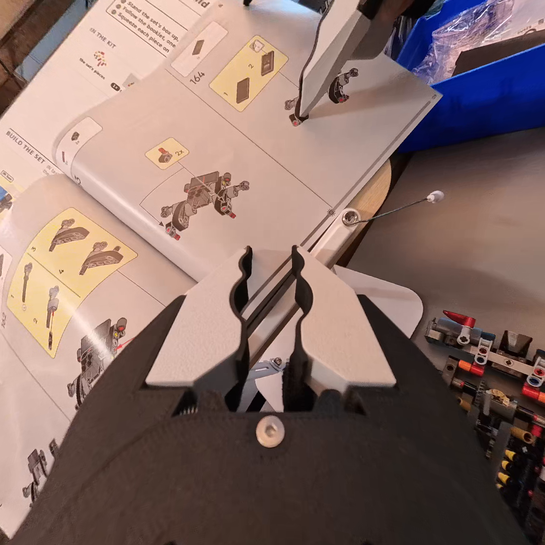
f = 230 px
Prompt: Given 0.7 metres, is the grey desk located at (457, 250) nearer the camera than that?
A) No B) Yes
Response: B

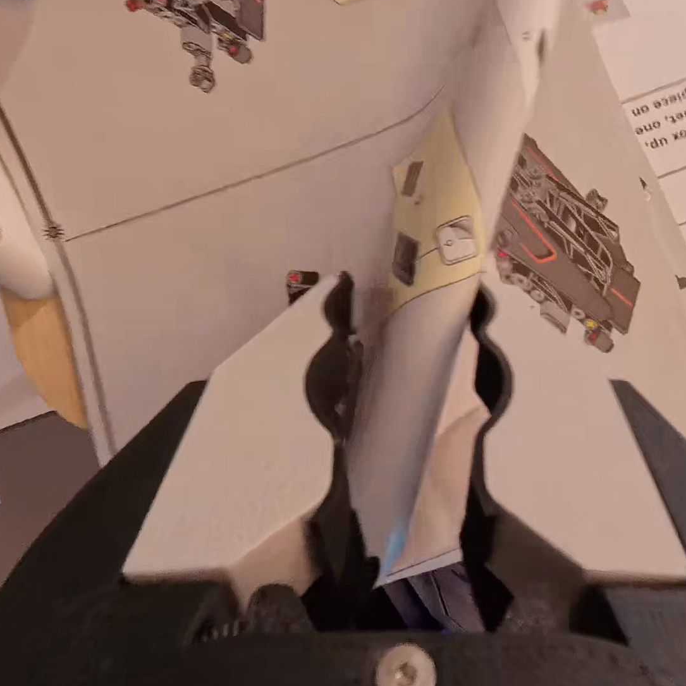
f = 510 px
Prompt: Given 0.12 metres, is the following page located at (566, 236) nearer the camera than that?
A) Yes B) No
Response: B

